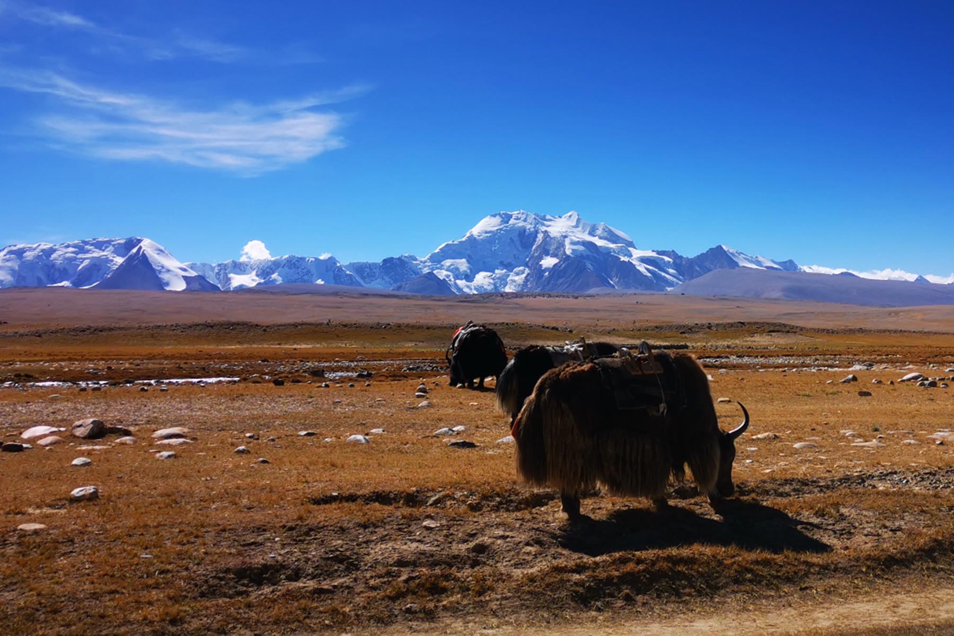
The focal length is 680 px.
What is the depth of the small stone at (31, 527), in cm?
748.4
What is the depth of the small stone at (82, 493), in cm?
869.5
